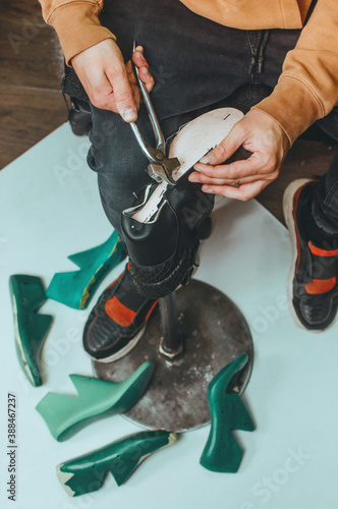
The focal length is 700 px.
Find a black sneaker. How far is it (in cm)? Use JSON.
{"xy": [116, 321], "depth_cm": 135.0}
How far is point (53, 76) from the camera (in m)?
1.805
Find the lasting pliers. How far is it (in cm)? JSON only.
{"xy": [159, 153], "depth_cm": 102.4}
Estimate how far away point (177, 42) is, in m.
1.116
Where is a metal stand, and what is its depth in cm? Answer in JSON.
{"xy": [185, 356], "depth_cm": 135.9}
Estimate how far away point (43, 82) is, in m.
1.801
